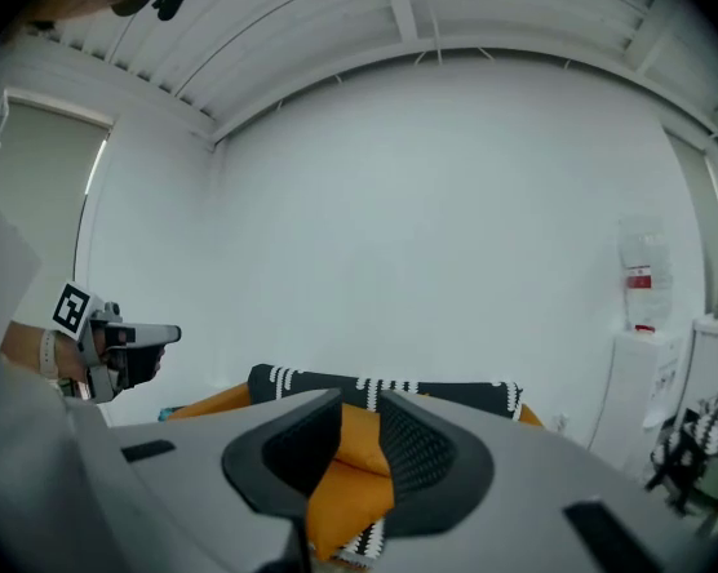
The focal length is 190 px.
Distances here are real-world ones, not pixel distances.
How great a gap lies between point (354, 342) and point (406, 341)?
274 millimetres

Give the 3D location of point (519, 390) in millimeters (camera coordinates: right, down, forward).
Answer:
(743, 470, 674)

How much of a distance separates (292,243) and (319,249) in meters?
0.21

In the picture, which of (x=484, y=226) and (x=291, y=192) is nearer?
(x=484, y=226)

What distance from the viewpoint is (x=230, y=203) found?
1.47 m

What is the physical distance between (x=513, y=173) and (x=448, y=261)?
592mm

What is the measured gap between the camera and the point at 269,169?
132.3 centimetres

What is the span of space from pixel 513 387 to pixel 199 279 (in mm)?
2389

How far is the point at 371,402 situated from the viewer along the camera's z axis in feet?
2.86

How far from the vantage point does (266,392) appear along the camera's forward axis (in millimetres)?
1071

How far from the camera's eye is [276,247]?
123.3 centimetres

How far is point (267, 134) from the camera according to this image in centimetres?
137.8

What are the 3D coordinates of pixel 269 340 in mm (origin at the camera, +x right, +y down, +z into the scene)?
(-604, 355, 1212)

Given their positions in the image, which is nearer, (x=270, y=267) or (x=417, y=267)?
(x=417, y=267)

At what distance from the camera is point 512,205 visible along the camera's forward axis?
76.9 centimetres

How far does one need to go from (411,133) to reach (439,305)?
985mm

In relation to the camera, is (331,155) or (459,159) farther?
(331,155)

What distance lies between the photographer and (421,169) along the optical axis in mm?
935

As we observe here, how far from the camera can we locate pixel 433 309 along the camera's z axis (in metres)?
0.89

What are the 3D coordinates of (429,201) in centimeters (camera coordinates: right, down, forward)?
(35.3, -43.0, 91.7)

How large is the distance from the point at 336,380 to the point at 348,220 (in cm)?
88.8
